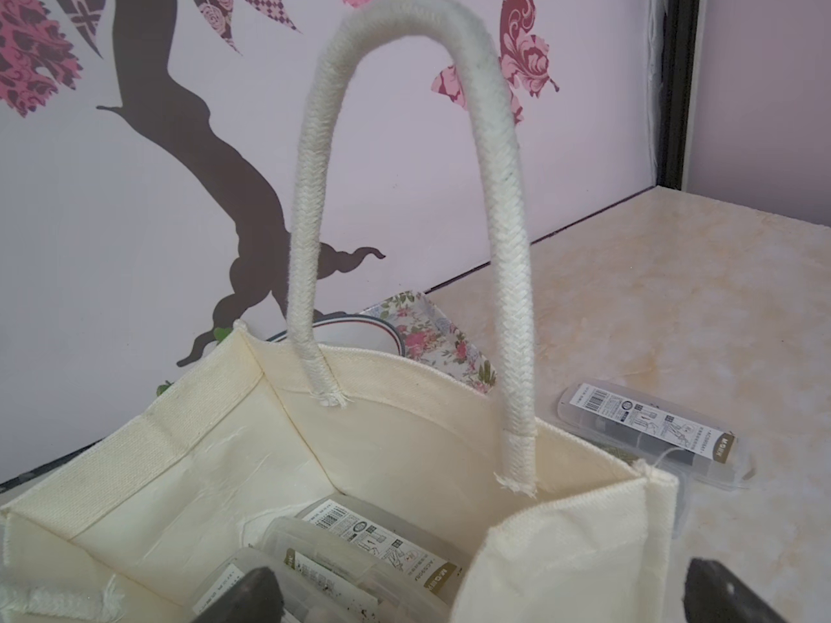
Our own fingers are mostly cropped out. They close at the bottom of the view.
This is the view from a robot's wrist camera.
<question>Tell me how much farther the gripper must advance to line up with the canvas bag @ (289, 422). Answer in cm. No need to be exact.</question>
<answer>approx. 15cm</answer>
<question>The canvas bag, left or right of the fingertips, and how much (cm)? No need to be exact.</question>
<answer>left 11cm</answer>
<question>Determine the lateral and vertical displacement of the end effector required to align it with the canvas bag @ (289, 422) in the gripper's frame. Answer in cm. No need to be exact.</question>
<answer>left 11cm and down 6cm</answer>
